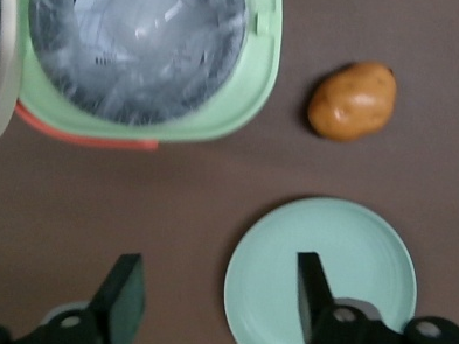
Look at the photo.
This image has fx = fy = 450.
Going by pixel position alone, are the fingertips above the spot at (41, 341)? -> Yes.
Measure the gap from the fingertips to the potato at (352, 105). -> 292 millimetres.
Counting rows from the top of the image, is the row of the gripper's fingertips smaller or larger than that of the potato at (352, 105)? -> Larger.
